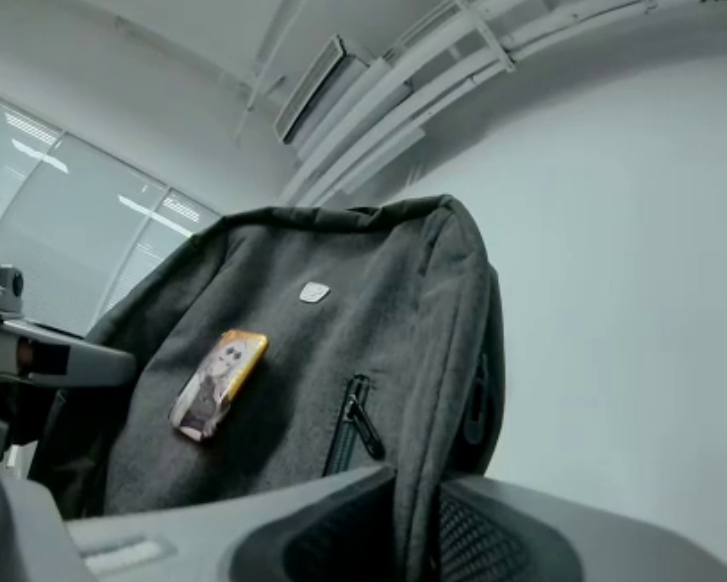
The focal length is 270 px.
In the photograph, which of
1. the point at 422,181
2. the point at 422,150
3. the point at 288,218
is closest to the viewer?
the point at 288,218

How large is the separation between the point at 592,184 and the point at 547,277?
0.386 meters

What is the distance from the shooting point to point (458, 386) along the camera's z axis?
9.7 centimetres

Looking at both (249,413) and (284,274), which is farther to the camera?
(284,274)

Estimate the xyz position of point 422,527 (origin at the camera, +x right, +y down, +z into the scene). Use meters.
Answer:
(0.018, 0.084, 0.072)

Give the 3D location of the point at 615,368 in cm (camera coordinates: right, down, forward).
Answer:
(54.1, 15.2, 41.1)

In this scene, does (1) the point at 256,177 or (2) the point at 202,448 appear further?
(1) the point at 256,177

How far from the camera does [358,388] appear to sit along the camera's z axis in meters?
0.135

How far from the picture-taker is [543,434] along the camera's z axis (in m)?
0.467

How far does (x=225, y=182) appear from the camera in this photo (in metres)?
2.265

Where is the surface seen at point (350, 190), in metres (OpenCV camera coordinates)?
(-0.117, -0.842, 2.259)

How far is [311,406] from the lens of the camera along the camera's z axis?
13.9 centimetres

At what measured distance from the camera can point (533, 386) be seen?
0.552 metres

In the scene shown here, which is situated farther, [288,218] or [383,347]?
[288,218]

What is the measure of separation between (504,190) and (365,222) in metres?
1.051

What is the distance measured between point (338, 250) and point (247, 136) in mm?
2862

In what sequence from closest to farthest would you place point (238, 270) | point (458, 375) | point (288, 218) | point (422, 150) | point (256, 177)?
point (458, 375), point (238, 270), point (288, 218), point (422, 150), point (256, 177)

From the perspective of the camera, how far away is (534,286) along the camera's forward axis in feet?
2.279

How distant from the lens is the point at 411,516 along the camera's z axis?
0.248ft

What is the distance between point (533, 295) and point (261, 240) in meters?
0.727

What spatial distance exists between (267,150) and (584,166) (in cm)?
261.8

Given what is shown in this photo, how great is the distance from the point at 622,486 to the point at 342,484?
60.6cm

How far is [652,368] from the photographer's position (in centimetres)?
34.3
